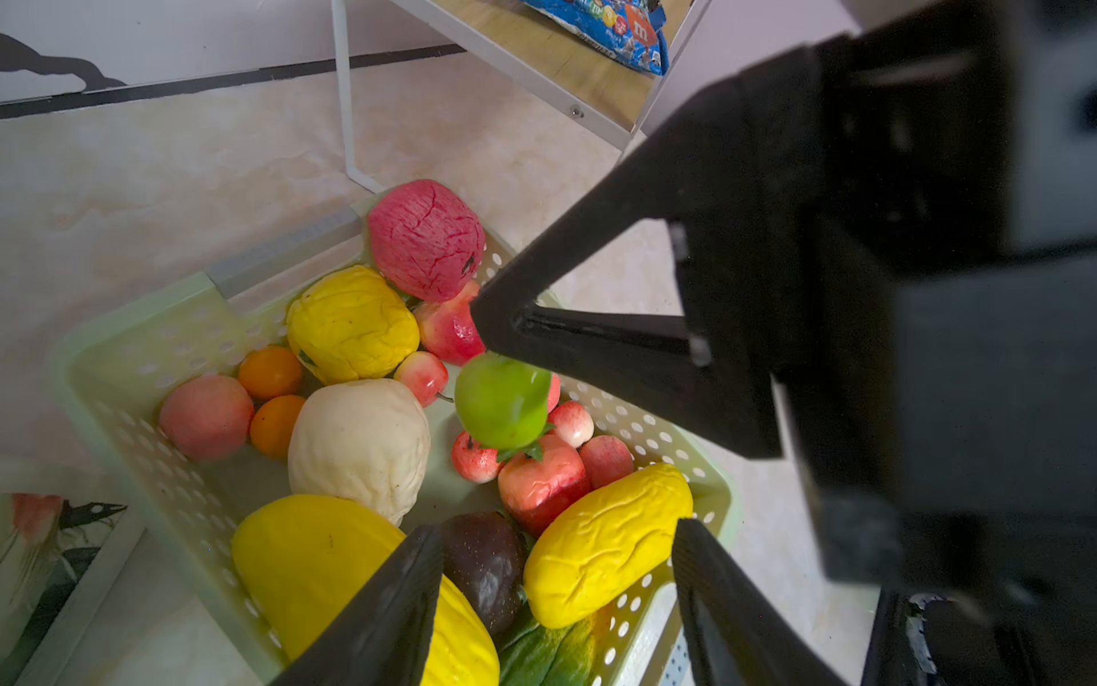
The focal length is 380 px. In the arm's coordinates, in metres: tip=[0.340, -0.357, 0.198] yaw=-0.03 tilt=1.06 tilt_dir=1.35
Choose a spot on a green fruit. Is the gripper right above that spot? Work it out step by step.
Green fruit: at (502, 400)
Where the gripper would land: (471, 566)
Gap right in the image ~ -0.014 m, after correcting for the viewing angle (in raw pixels, the point is right of the landing spot)
Gap up in the image ~ 0.036 m
Image right, in the arm's axes = (cos(yaw), sin(yaw)) = (cos(-0.03), sin(-0.03)) = (1.000, -0.030)
Image up, in the arm's axes = (-sin(yaw), cos(yaw)) = (0.030, 1.000)
Move = gap right * image right + gap up * image up = -0.014 * (1.000, -0.030) + 0.036 * (0.030, 1.000) = (-0.013, 0.036) m
Goal = tip + move = (0.340, -0.357) + (-0.013, 0.036) = (0.327, -0.321) m
Length of the move = sqrt((-0.013)**2 + 0.036**2) = 0.038 m
Lined up (within 0.02 m)? 0.038 >= 0.02, so no
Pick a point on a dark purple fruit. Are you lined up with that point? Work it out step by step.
Dark purple fruit: at (484, 564)
Where the gripper would land: (471, 566)
Gap right in the image ~ 0.006 m
Gap up in the image ~ 0.000 m
Image right, in the arm's axes = (cos(yaw), sin(yaw)) = (cos(-0.03), sin(-0.03)) = (1.000, -0.030)
Image up, in the arm's axes = (-sin(yaw), cos(yaw)) = (0.030, 1.000)
Move = gap right * image right + gap up * image up = 0.006 * (1.000, -0.030) + 0.000 * (0.030, 1.000) = (0.006, 0.000) m
Goal = tip + move = (0.340, -0.357) + (0.006, 0.000) = (0.346, -0.357) m
Length of the move = sqrt(0.006**2 + 0.000**2) = 0.006 m
Lined up (within 0.02 m)? 0.006 < 0.02, so yes
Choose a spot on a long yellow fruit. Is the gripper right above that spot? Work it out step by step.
Long yellow fruit: at (605, 546)
Where the gripper would land: (471, 566)
Gap right in the image ~ 0.066 m
Gap up in the image ~ 0.008 m
Image right, in the arm's axes = (cos(yaw), sin(yaw)) = (cos(-0.03), sin(-0.03)) = (1.000, -0.030)
Image up, in the arm's axes = (-sin(yaw), cos(yaw)) = (0.030, 1.000)
Move = gap right * image right + gap up * image up = 0.066 * (1.000, -0.030) + 0.008 * (0.030, 1.000) = (0.066, 0.006) m
Goal = tip + move = (0.340, -0.357) + (0.066, 0.006) = (0.406, -0.351) m
Length of the move = sqrt(0.066**2 + 0.006**2) = 0.066 m
Lined up (within 0.02 m)? 0.066 >= 0.02, so no
